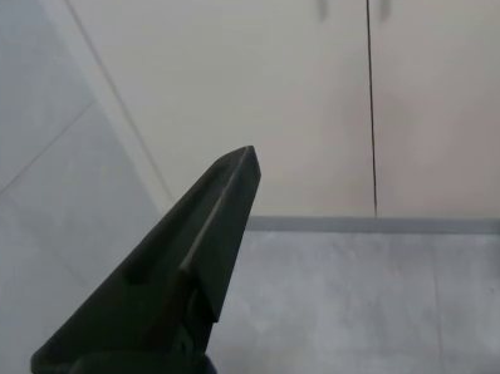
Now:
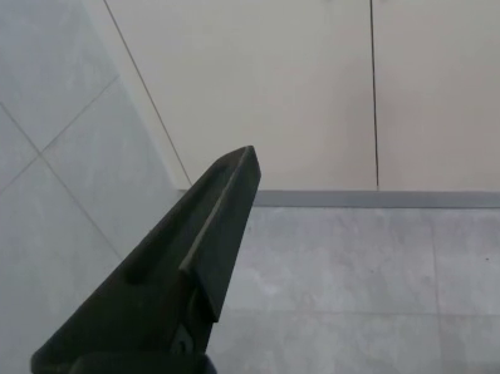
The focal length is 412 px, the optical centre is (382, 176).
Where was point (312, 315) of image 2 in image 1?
[305, 353]
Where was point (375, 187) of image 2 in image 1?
[372, 213]
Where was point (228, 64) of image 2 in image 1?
[213, 88]
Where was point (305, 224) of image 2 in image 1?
[299, 250]
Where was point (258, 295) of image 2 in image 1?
[248, 330]
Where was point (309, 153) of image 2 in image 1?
[302, 180]
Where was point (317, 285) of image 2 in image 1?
[311, 319]
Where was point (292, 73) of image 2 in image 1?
[282, 97]
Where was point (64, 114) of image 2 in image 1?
[30, 147]
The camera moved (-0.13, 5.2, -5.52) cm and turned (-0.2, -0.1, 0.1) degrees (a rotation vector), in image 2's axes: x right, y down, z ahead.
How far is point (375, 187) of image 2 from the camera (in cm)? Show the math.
Match in image 1: (372, 213)
Lens distortion: small
With the camera's turn undone = (372, 213) rotated by (0.2, 0.1, -0.1) degrees = (373, 212)
Disparity in y = 212 - 187 = 25 px
Pixels from centre = 212 - 176 = 36 px
Depth = (focal length · move down - pixels from centre · move ahead) / disparity = (412 · 5.2 - 36 · (-5.52)) / 25 = (2142.4 - (-198.72)) / 25 = 2341.12 / 25 = 93.6 cm
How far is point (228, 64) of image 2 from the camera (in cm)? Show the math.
Match in image 1: (213, 88)
Lens distortion: small
With the camera's turn undone = (213, 88) rotated by (0.2, 0.1, -0.1) degrees = (214, 87)
Disparity in y = 87 - 64 = 23 px
Pixels from centre = 87 - 176 = -89 px
Depth = (focal length · move down - pixels from centre · move ahead) / disparity = (412 · 5.2 - (-89) · (-5.52)) / 23 = (2142.4 - 491.28) / 23 = 1651.12 / 23 = 71.8 cm
